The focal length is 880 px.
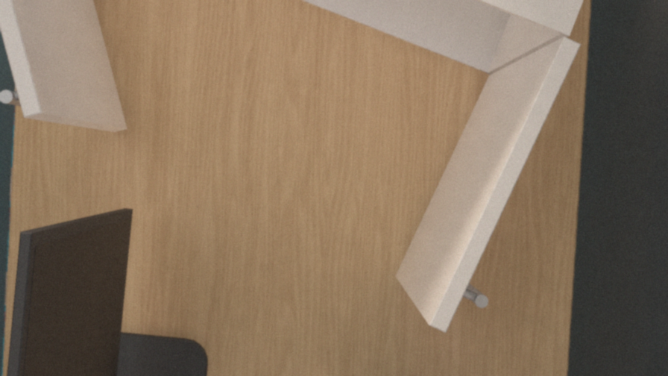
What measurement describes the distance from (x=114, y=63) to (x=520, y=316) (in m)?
0.521

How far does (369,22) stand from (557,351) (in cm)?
41.4

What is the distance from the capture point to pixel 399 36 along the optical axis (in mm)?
952

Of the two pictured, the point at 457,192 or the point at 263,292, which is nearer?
the point at 457,192

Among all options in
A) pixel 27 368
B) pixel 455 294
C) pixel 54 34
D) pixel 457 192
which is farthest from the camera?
pixel 457 192

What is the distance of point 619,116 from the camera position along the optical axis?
3.829ft

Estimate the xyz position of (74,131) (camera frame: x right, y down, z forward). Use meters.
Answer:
(-0.281, -0.061, 0.955)

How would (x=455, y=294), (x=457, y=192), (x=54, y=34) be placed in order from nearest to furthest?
(x=455, y=294)
(x=54, y=34)
(x=457, y=192)

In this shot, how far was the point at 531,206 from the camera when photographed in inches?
38.03

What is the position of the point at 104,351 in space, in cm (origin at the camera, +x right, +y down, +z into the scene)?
(-21.1, 15.0, 81.2)

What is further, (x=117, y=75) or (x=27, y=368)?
(x=117, y=75)

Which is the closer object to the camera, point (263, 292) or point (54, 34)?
point (54, 34)

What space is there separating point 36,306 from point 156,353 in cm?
37.4

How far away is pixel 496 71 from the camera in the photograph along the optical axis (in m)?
0.916

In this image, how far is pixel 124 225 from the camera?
841mm

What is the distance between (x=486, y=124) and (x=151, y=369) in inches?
17.42

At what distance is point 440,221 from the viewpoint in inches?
32.98

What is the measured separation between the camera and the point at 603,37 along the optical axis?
1.251 metres

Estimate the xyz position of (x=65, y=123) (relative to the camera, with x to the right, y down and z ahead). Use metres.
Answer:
(-0.231, -0.056, 0.763)

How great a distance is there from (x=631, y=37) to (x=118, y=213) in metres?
0.698

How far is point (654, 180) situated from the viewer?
40.59 inches

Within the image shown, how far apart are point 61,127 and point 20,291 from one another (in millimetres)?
418

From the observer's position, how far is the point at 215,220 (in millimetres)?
960
